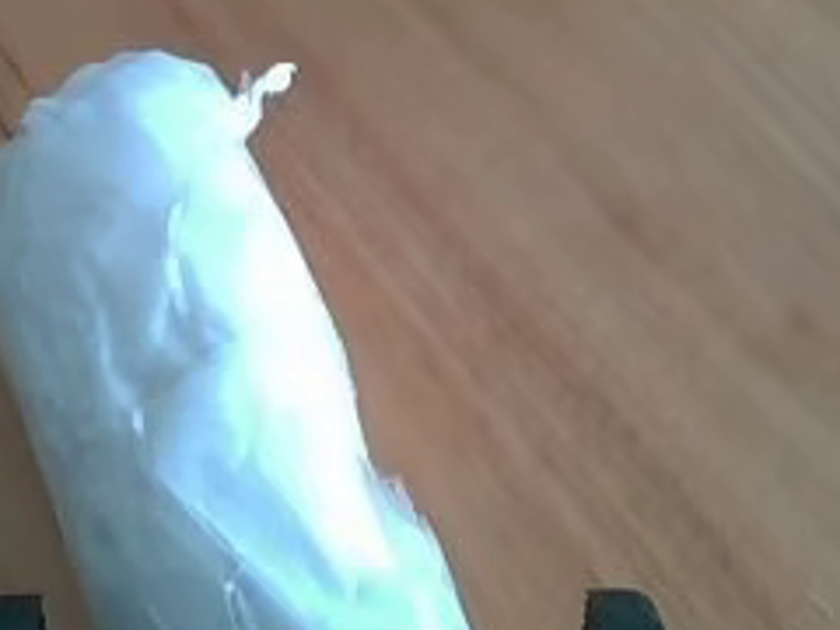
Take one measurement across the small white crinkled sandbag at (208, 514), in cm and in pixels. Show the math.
Actual span ~ 3.9 cm
Edges: (75, 557), (372, 462)
Span in pixels = sqrt((372 - 75)**2 + (557 - 462)**2) = 312 px
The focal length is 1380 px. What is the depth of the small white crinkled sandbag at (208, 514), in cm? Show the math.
Depth = focal length * actual span / span in pixels = 1380 * 3.9 / 312 = 17.2 cm
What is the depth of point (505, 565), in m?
0.204
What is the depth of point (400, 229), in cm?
23.8
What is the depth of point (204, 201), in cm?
18.4
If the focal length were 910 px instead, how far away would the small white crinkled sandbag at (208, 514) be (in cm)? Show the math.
Depth = focal length * actual span / span in pixels = 910 * 3.9 / 312 = 11.4 cm
